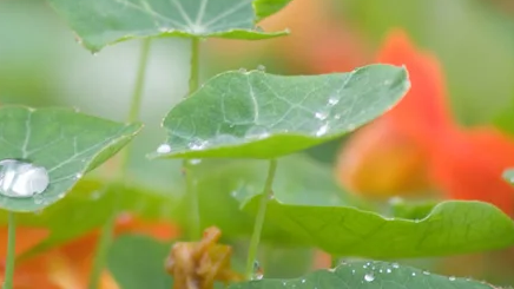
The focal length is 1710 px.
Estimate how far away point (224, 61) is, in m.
0.62
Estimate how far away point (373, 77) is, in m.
0.26
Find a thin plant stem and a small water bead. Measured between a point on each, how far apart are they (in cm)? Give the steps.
Thin plant stem: pixel (185, 163), depth ≈ 28.8 cm
Small water bead: pixel (17, 178), depth ≈ 27.0 cm
Difference across the image ≈ 2.7 cm
Depth difference = 28.8 - 27.0 = 1.8 cm
Total distance = √(difference across the image² + depth difference²) = √(2.7² + 1.8²) = 3.2 cm
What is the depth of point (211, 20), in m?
0.30
